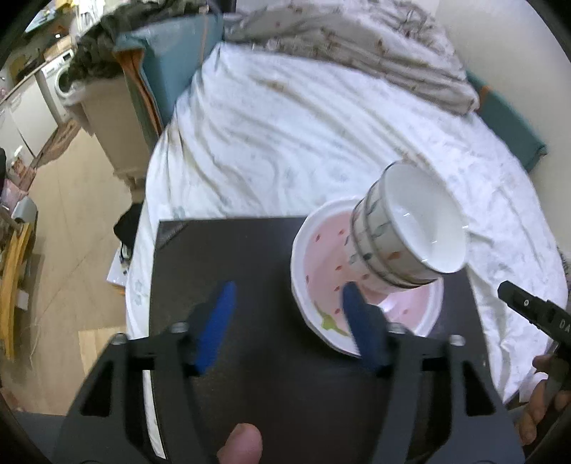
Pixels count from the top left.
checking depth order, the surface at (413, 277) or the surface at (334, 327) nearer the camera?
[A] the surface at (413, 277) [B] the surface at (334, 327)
A
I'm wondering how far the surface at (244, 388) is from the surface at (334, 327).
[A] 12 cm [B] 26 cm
A
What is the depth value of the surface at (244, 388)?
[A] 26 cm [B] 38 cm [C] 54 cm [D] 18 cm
D
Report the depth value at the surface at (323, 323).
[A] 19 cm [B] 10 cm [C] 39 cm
A
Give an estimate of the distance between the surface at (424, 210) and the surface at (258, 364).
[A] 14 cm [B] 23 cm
B
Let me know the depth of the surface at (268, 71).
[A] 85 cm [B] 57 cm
B
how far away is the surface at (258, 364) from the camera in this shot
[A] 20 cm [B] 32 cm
A
